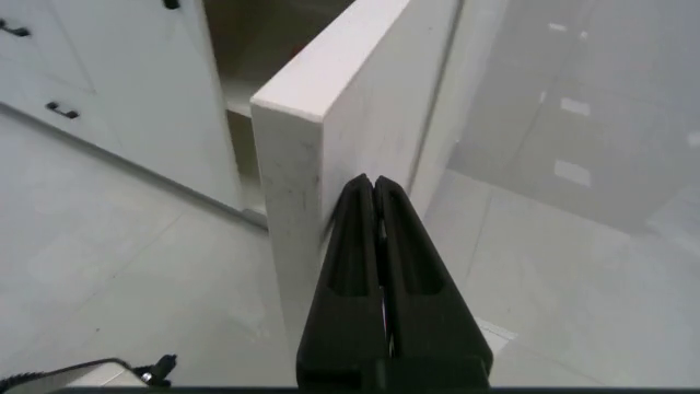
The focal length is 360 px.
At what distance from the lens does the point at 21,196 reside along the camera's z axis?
1.049 metres

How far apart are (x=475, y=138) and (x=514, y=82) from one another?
212 mm

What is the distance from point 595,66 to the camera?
86.2cm

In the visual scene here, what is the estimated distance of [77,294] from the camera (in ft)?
2.811

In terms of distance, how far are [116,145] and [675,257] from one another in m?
1.628

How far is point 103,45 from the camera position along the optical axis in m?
0.743

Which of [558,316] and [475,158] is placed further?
[475,158]

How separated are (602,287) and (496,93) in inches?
23.30

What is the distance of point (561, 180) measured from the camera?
108.3cm

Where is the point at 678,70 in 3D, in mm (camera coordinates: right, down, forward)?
(777, -302, 812)

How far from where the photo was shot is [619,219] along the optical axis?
3.309 ft

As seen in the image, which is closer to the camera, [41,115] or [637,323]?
[637,323]

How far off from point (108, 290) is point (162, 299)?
0.462ft

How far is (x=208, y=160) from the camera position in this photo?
2.780 ft

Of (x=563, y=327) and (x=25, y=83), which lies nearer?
(x=563, y=327)

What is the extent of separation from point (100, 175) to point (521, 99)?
1289 millimetres

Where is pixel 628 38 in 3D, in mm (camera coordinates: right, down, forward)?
(653, -372, 804)

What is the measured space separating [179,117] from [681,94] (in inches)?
46.29

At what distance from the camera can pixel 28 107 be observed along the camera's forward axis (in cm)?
124.6

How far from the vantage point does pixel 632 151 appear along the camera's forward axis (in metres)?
0.949

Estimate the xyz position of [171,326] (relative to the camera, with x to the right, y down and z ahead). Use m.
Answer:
(-0.409, 0.297, 0.814)
